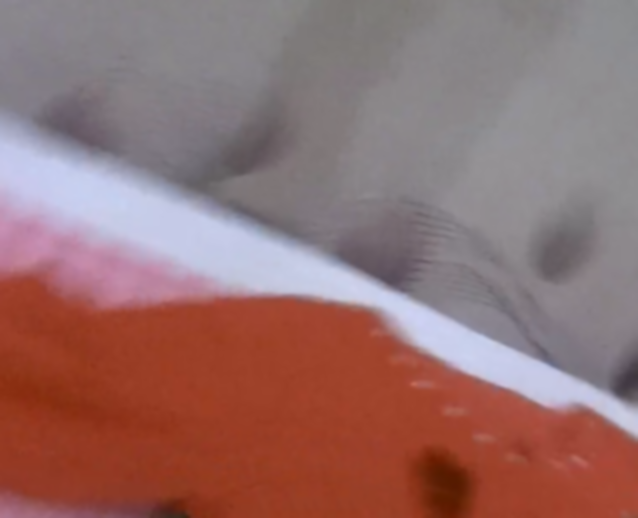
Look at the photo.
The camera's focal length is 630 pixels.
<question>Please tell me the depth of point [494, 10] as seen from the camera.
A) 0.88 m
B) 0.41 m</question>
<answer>B) 0.41 m</answer>
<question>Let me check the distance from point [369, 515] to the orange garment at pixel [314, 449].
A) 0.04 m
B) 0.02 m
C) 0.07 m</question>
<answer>A) 0.04 m</answer>
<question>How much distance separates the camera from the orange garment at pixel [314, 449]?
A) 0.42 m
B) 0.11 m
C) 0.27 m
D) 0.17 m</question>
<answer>C) 0.27 m</answer>
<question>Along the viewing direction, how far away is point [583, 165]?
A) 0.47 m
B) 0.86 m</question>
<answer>A) 0.47 m</answer>
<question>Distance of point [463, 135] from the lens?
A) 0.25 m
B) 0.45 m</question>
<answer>B) 0.45 m</answer>
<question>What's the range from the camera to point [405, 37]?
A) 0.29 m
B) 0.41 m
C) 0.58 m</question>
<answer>B) 0.41 m</answer>
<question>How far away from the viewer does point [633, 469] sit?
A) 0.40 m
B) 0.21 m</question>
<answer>A) 0.40 m</answer>
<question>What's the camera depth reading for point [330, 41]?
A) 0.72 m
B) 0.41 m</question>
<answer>B) 0.41 m</answer>
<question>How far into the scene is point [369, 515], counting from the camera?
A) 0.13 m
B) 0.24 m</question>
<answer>B) 0.24 m</answer>
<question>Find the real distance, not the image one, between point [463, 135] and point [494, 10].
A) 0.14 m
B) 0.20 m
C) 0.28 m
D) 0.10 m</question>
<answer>D) 0.10 m</answer>
